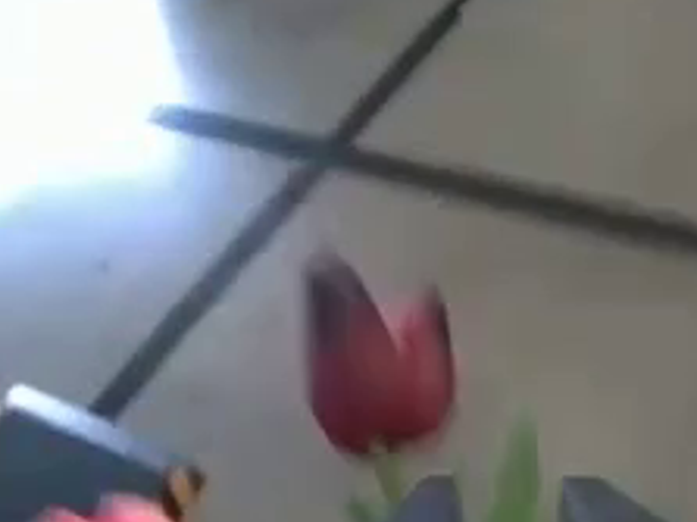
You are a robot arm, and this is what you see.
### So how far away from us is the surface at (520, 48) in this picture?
219 cm

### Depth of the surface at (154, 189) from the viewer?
224 cm

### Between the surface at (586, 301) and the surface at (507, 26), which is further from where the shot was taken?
the surface at (507, 26)

